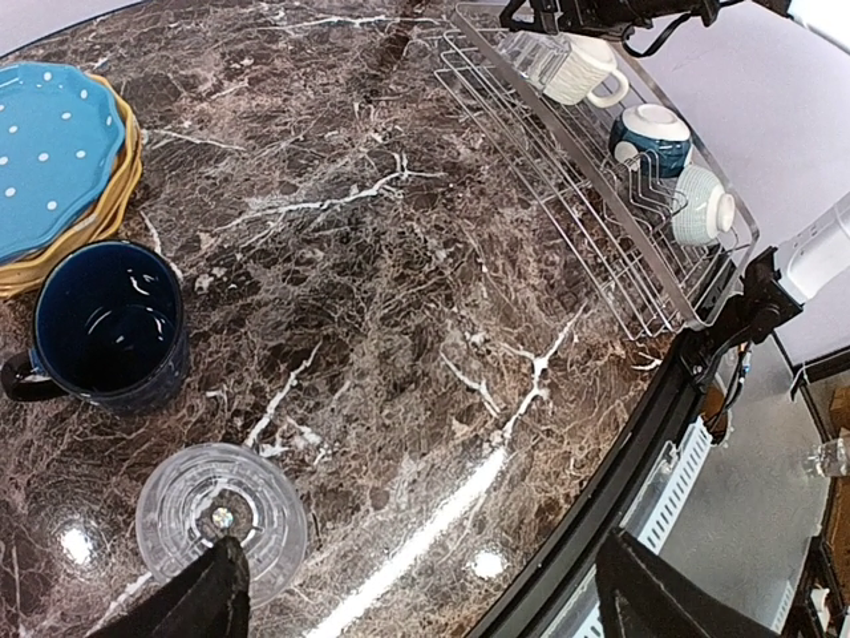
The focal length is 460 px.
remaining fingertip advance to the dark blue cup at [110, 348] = 17 centimeters.
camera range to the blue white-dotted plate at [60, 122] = 25 centimeters.
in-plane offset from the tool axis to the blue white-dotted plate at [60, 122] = Left 27 centimeters, then up 12 centimeters.
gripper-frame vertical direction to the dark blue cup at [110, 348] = Down.
